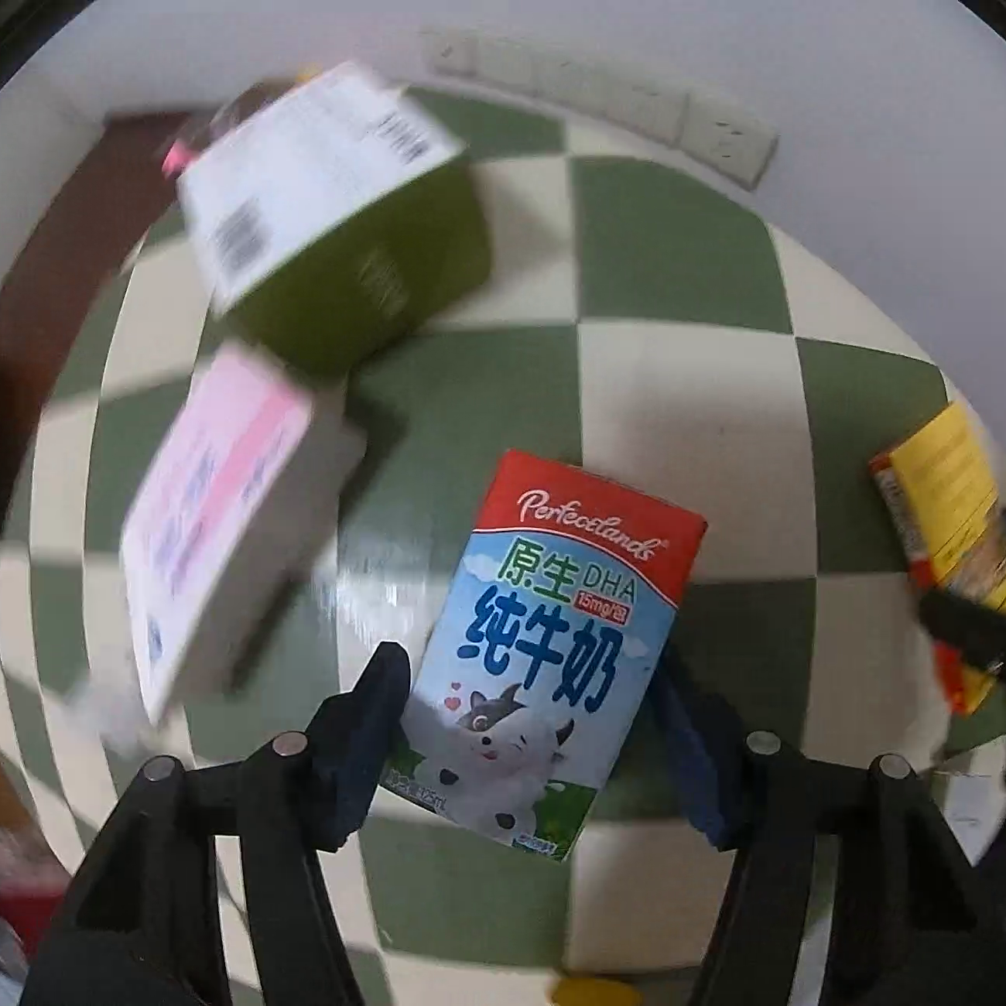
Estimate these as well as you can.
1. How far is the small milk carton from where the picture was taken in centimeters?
9.3 centimeters
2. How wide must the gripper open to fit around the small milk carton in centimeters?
4.5 centimeters
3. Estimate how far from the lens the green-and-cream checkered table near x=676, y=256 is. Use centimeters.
13.6 centimeters
